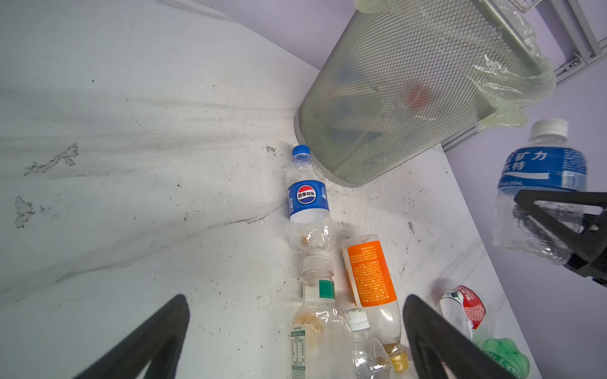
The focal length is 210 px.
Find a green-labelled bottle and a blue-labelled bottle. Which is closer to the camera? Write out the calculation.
Green-labelled bottle: at (500, 349), depth ≈ 38.7 cm
Blue-labelled bottle: at (310, 223), depth ≈ 27.9 cm
Depths: 27.9 < 38.7
Closer to the camera: blue-labelled bottle
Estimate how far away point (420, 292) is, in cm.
40.6
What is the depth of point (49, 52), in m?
0.26
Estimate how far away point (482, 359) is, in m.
0.06
